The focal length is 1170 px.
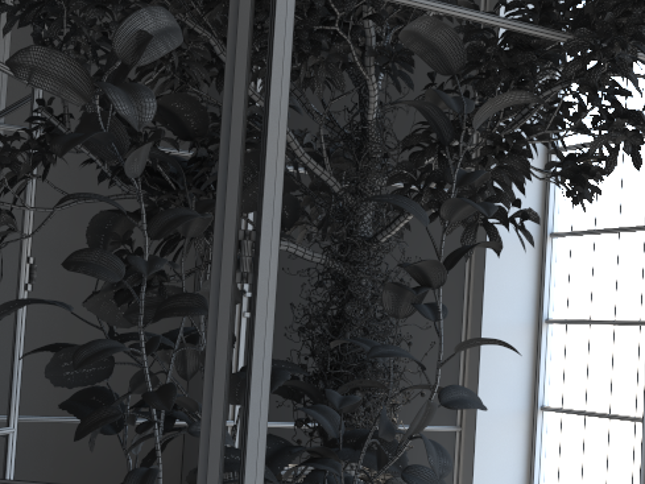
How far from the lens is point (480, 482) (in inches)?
215

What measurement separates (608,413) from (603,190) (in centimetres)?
103

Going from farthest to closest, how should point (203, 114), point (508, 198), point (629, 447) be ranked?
point (629, 447)
point (203, 114)
point (508, 198)

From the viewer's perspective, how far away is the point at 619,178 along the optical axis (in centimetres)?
532

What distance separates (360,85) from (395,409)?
950 mm

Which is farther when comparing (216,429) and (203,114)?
(203,114)

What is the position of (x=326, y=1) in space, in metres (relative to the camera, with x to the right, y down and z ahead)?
(0.01, -0.61, 3.01)

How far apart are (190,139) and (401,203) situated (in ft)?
3.83

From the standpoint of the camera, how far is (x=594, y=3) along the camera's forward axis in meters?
3.02

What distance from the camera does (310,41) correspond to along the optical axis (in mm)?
2998

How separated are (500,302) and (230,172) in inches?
133

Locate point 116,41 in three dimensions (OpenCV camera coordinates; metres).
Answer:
(-0.38, -0.37, 2.19)

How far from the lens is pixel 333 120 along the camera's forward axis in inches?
143

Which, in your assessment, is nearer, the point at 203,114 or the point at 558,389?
the point at 203,114

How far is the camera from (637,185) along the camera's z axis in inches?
205

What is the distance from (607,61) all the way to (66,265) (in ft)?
4.57

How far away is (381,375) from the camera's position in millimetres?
3496

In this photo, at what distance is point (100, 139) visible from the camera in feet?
7.56

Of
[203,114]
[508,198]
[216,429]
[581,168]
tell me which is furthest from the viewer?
[581,168]

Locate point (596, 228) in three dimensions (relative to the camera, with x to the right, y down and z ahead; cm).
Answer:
(127, -6, 540)

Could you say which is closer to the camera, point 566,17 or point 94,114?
point 94,114

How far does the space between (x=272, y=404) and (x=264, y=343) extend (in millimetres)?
5037

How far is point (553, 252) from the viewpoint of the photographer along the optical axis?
18.6 feet
